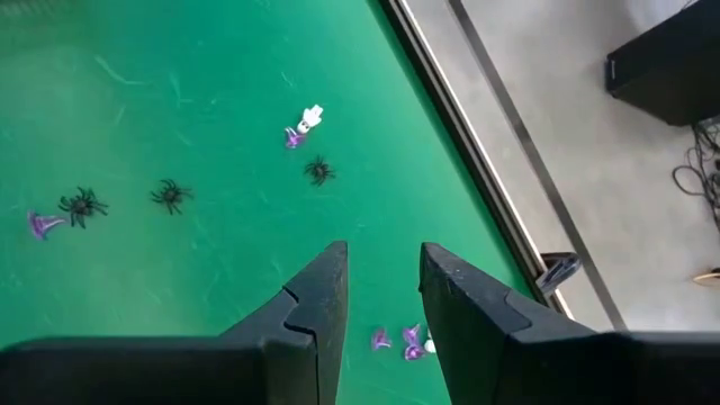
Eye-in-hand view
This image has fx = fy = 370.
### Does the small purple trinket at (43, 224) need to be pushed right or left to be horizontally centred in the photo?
Right.

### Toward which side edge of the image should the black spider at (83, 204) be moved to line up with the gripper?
Right.

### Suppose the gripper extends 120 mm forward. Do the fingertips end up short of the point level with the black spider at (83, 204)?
Yes.

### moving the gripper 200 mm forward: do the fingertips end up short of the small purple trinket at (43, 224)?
No.

